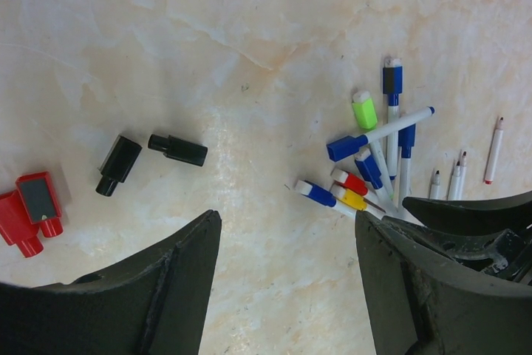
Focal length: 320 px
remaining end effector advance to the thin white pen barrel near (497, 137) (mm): 217
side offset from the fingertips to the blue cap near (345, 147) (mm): 47 to the right
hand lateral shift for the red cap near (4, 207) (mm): 137 to the left
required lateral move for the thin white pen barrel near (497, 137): right
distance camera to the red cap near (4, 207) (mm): 152
